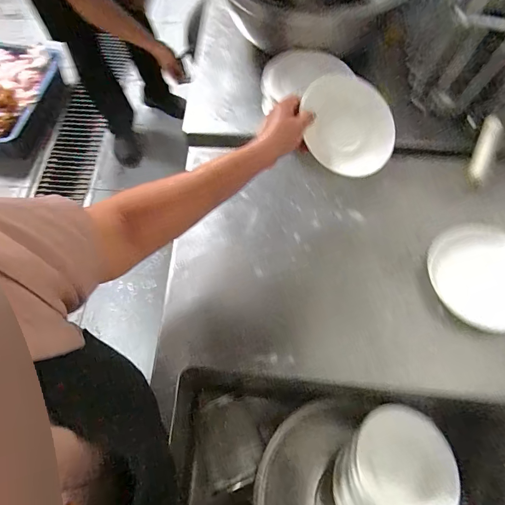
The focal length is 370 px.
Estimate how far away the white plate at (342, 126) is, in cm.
51.6
